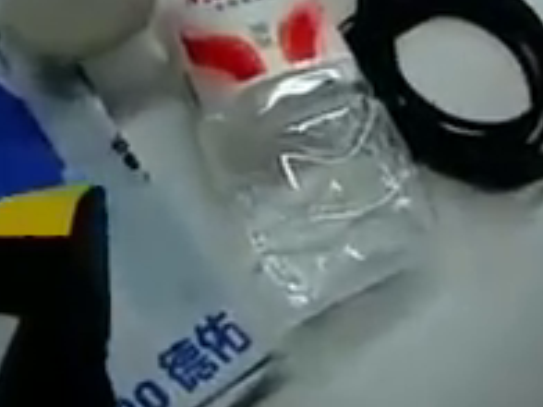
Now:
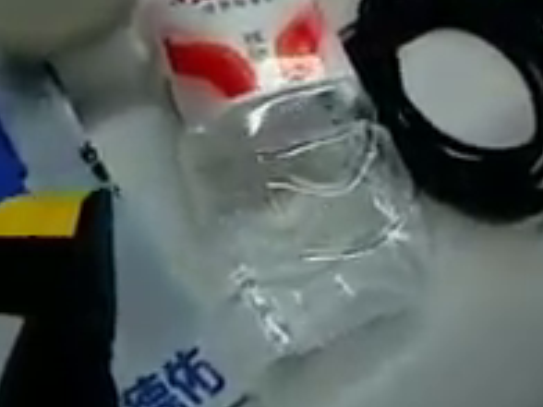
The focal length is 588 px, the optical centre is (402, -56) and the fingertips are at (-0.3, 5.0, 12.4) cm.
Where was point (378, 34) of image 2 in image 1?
[376, 25]
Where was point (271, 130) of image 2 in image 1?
[280, 108]
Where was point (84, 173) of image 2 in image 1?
[116, 162]
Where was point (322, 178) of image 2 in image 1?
[327, 147]
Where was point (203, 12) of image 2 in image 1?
[214, 10]
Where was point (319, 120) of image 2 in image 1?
[322, 96]
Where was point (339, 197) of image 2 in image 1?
[344, 165]
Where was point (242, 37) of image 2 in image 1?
[249, 29]
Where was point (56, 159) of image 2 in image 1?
[91, 151]
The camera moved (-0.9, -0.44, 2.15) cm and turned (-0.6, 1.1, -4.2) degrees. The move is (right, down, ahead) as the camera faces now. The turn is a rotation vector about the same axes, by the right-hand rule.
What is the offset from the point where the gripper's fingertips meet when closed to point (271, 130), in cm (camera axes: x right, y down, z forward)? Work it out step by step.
Match in image 1: (280, 108)
Lens distortion: large, but it mostly cancels out here
Without the rotation = (280, 108) rotated by (0.6, -1.1, 4.2) degrees = (257, 92)
Disparity in y = 92 − 130 = -38 px
Pixels from centre = 92 − (-56) = 148 px
Depth = (focal length × move down − pixels from centre × move ahead) / disparity = (588 × (-0.44) − 148 × 2.15) / (-38) = (-258.72 − 318.2) / (-38) = -576.92 / (-38) = 15.2 cm
Right of the camera ≈ -3.6 cm
Down from the camera ≈ 5.1 cm
Offset = (right, down, depth) − fingertips = (-3.6, 5.1, 15.2) − (-0.3, 5.0, 12.4) = (-3.3, 0.1, 2.8) cm
Would closing now pinch that exact spot? no
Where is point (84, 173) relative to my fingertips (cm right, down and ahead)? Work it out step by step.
Match in image 1: (116, 162)
Lens distortion: too large to triangulate
Depth by eye ≈ 14.4 cm
Right of the camera ≈ -9.3 cm
Down from the camera ≈ 6.7 cm
Offset = (right, down, depth) − fingertips = (-9.3, 6.7, 14.4) − (-0.3, 5.0, 12.4) = (-9.0, 1.7, 2.0) cm
Would closing now pinch that exact spot? no
